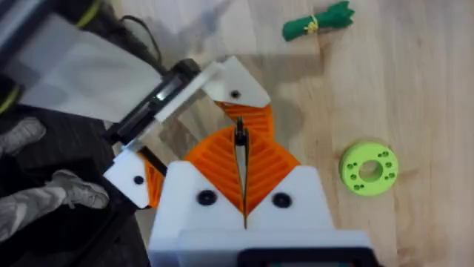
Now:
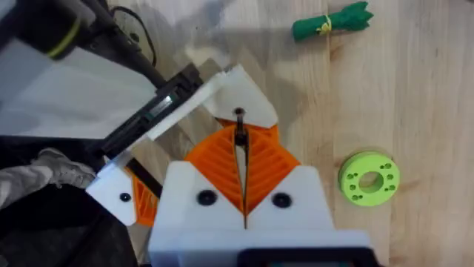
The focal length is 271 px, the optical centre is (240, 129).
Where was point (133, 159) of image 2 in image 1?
[145, 146]
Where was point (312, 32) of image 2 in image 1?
[300, 31]
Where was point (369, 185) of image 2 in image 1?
[369, 174]
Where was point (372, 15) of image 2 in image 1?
[353, 11]
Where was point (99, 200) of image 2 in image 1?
[115, 183]
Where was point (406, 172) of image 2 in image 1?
[404, 160]
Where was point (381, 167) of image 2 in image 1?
[379, 155]
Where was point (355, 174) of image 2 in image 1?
[355, 164]
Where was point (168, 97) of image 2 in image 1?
[172, 83]
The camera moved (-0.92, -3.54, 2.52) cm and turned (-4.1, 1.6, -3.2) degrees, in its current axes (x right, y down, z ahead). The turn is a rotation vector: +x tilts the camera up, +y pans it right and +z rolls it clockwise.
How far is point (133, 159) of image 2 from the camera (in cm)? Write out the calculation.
Match in image 1: (145, 146)
Lens distortion: small
With the camera's turn undone = (145, 146) rotated by (4.1, -1.6, 3.2) degrees = (136, 121)
Disparity in y = 121 − 159 = -38 px
Pixels from centre = 121 − 129 = -8 px
Depth = (focal length × move down − pixels from centre × move ahead) / disparity = (271 × (-3.54) − (-8) × 2.52) / (-38) = (-959.34 − (-20.16)) / (-38) = -939.18 / (-38) = 24.7 cm
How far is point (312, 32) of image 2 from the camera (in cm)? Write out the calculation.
Match in image 1: (300, 31)
Lens distortion: small
With the camera's turn undone = (300, 31) rotated by (4.1, -1.6, 3.2) degrees = (300, 13)
Disparity in y = 13 − 32 = -19 px
Pixels from centre = 13 − 129 = -116 px
Depth = (focal length × move down − pixels from centre × move ahead) / disparity = (271 × (-3.54) − (-116) × 2.52) / (-19) = (-959.34 − (-292.32)) / (-19) = -667.02 / (-19) = 35.1 cm
